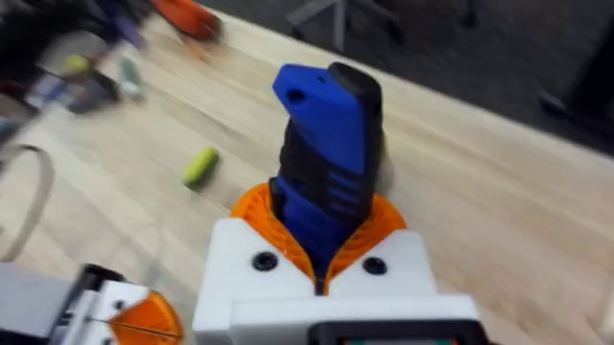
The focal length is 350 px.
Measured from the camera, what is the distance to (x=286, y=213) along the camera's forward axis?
6.59 inches

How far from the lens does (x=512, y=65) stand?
184.9cm

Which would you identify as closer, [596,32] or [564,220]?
[564,220]

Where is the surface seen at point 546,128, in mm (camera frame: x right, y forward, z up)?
(1090, 1628, 176)

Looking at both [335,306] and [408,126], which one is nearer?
[335,306]

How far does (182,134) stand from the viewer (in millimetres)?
736

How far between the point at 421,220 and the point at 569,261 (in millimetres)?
206

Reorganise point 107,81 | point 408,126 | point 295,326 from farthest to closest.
point 107,81
point 408,126
point 295,326

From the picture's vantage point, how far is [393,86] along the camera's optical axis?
0.721 m

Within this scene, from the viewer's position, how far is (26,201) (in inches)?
27.49

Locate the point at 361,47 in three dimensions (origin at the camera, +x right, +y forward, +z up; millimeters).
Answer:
(295, 2077, 707)

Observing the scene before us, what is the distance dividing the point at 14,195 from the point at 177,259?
0.405 meters

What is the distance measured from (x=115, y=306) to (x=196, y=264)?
208 millimetres

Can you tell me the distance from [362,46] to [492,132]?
1592mm

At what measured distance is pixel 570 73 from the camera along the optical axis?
176.5cm

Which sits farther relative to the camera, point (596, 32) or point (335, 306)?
point (596, 32)

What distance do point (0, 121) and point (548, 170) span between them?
120.6cm

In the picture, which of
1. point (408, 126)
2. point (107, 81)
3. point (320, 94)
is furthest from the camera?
point (107, 81)

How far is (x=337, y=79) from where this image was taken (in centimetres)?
15.6

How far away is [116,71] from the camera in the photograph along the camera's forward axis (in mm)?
863

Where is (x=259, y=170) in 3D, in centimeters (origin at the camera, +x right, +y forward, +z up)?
(-9.7, 66.2, -0.6)

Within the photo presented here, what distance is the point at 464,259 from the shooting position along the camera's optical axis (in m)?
0.521

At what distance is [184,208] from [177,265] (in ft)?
0.347
